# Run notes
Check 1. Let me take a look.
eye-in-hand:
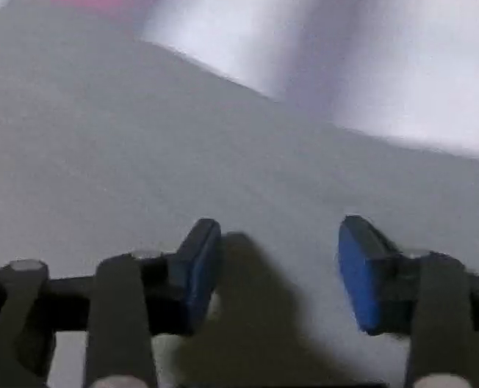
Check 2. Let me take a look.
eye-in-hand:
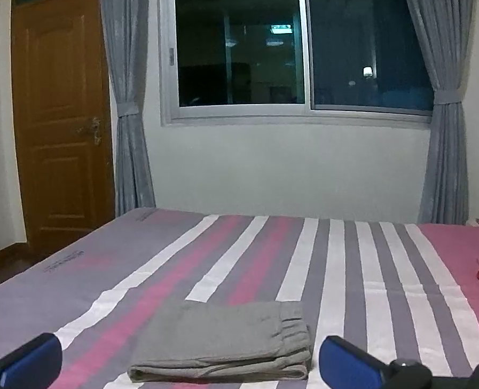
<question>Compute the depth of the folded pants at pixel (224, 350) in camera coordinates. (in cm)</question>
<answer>60.2</answer>
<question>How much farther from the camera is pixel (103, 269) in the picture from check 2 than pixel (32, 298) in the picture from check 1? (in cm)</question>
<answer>95.9</answer>
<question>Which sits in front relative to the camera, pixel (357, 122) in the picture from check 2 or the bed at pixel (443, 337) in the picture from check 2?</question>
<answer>bed at pixel (443, 337) in the picture from check 2</answer>
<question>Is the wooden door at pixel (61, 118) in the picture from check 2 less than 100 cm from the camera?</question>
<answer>no</answer>
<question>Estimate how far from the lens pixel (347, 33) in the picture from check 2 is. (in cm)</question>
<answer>215.3</answer>
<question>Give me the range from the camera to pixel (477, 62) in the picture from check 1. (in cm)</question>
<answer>17.1</answer>
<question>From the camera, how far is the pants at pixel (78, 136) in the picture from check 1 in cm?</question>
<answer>18.9</answer>
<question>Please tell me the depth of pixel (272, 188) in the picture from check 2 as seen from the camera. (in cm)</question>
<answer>231.9</answer>
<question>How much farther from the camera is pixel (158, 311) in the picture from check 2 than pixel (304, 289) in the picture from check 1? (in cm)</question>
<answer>63.3</answer>
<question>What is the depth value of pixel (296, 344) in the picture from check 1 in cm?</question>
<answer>13.1</answer>
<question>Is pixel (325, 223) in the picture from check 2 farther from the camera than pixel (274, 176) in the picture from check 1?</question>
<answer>yes</answer>
